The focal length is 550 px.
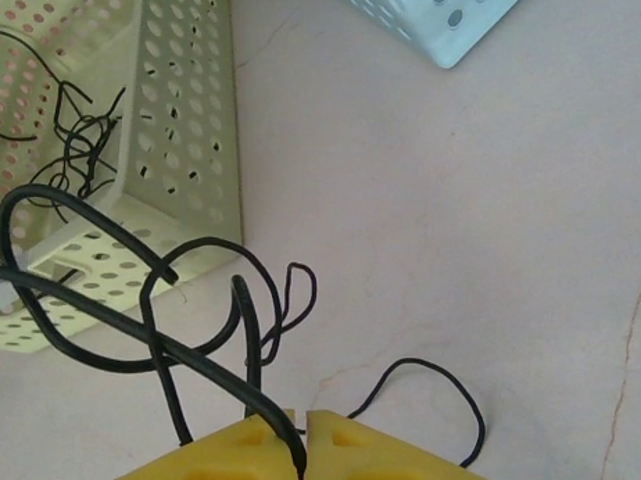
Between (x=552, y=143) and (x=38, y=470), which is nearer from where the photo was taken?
(x=552, y=143)

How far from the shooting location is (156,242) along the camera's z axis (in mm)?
242

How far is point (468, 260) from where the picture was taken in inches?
8.12

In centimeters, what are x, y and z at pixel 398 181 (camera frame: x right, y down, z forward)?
(3.4, -2.5, 23.7)

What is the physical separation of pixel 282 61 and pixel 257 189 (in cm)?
8.2

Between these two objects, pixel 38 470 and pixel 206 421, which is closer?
pixel 206 421

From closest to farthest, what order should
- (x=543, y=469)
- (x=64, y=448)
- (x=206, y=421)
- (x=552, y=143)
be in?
(x=543, y=469)
(x=552, y=143)
(x=206, y=421)
(x=64, y=448)

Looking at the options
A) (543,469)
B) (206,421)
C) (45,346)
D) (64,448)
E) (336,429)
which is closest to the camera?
(336,429)

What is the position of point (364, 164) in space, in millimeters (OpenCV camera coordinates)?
(20, -35, 252)

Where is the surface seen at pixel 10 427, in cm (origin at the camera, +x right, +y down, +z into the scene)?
(-20.1, 12.2, 34.1)

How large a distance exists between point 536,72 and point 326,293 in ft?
0.40

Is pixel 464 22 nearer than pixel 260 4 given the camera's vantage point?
Yes

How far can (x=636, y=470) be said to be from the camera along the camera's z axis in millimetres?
155

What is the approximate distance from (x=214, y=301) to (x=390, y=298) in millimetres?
100

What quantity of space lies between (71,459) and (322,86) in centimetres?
24.7

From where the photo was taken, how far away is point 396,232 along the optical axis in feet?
0.75

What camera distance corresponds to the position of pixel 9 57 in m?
0.43

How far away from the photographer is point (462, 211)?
0.704 ft

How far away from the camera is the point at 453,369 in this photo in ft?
0.64

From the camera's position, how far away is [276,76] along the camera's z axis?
1.025 ft

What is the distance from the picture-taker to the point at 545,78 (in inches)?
8.48

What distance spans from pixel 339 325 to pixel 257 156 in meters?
0.12

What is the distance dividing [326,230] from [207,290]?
75 millimetres
